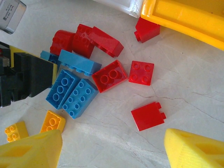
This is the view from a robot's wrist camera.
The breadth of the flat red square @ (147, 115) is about 4 centimetres.
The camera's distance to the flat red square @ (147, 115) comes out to 20 centimetres.
